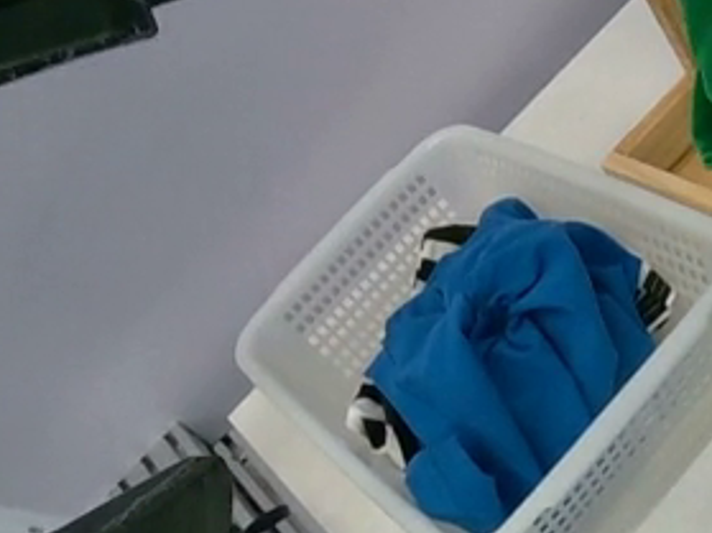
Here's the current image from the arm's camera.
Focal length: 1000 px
<question>Could you estimate how far the spot at (677, 485) is from the camera?</question>
<answer>60.7 centimetres</answer>
<question>Out of the spot at (414, 404) and the spot at (126, 294), which is closer in?</question>
<answer>the spot at (414, 404)</answer>
<question>I want the one farther from the camera, the spot at (179, 44) or the spot at (562, 388).</question>
<answer>the spot at (179, 44)</answer>
<question>What's the z-distance of the spot at (57, 360) from the camera?</question>
<answer>90.7 centimetres</answer>
<question>Estimate depth: the spot at (248, 65).</question>
<answer>89.2 centimetres</answer>
<question>How far is it from the spot at (562, 388) over to the spot at (179, 44)?</question>
<answer>44.7 centimetres</answer>
